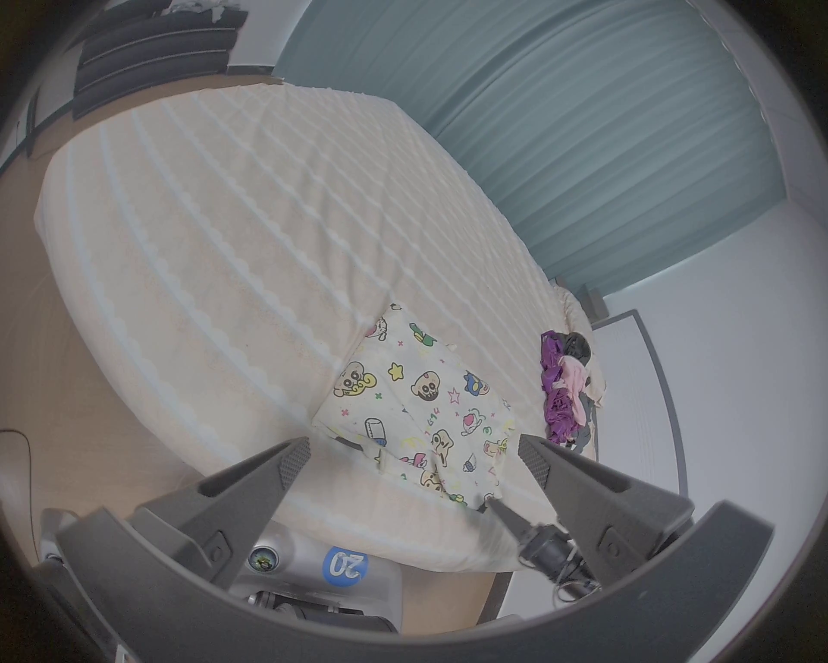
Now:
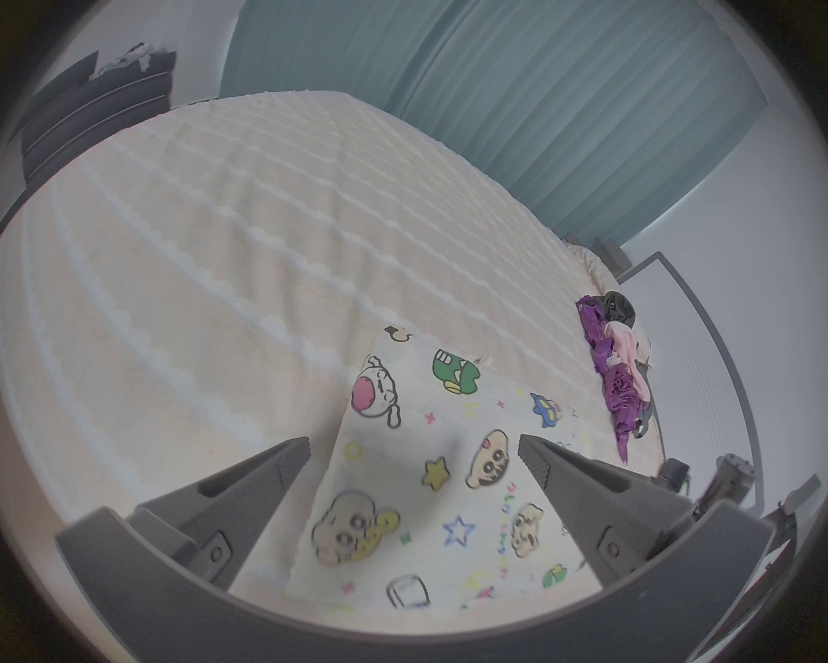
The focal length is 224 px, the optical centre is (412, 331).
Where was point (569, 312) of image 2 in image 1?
[531, 339]
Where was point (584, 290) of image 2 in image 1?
[553, 326]
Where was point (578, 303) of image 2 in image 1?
[543, 335]
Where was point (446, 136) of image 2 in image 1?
[473, 164]
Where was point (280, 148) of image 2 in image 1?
[345, 162]
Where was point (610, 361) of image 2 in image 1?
[555, 385]
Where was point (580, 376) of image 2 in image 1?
[525, 386]
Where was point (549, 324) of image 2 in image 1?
[510, 342]
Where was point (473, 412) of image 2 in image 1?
[441, 369]
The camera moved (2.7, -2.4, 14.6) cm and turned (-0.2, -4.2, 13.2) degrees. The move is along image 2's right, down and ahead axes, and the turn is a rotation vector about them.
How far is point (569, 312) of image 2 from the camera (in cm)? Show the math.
In image 1: (531, 339)
Lens distortion: too large to triangulate
Depth ≈ 53.1 cm
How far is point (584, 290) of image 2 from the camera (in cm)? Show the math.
In image 1: (553, 326)
Lens distortion: too large to triangulate
Depth ≈ 74.7 cm
